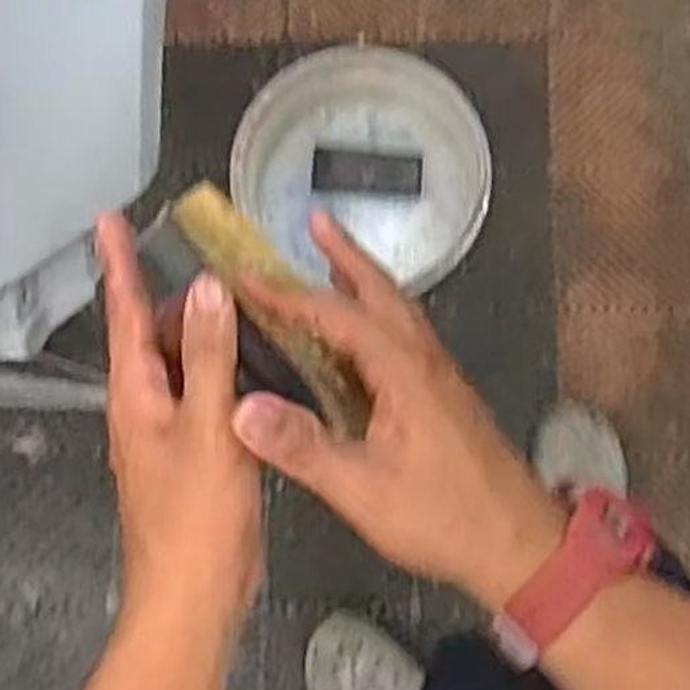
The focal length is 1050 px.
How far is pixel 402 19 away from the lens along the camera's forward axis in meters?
1.529

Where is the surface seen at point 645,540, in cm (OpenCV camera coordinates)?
(12.4, 7.8, 44.9)

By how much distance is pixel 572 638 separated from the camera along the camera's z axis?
42.9 centimetres

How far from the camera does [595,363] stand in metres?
1.457

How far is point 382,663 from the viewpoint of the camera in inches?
55.41

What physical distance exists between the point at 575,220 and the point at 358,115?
1.173 ft

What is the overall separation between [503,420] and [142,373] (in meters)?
1.042

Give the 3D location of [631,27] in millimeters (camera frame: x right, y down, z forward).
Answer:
(426, -469, 1495)

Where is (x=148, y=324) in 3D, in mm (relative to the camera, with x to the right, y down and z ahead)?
(-87, -10, 471)

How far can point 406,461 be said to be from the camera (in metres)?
0.428

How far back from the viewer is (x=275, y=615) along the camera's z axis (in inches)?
57.76

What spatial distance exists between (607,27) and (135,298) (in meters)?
1.220

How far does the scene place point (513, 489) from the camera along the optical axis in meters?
0.437

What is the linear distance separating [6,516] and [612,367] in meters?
0.847

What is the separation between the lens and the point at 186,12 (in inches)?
58.95

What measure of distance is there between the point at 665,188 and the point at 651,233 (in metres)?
0.071

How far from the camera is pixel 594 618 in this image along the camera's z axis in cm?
42.6
